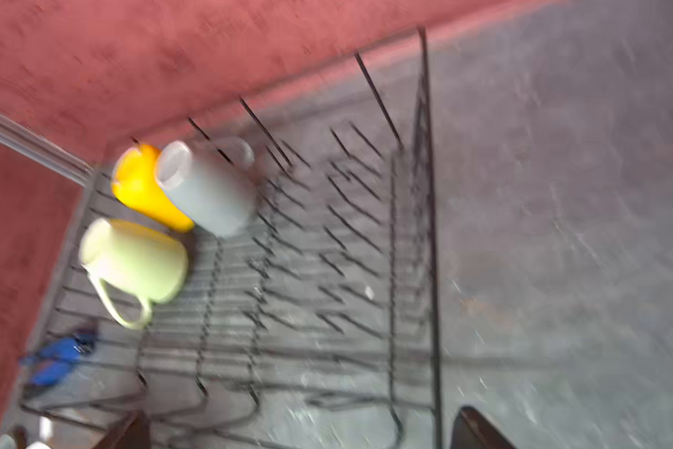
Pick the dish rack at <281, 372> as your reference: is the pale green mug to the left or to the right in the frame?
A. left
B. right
A.
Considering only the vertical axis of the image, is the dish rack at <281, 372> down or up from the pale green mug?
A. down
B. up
A.
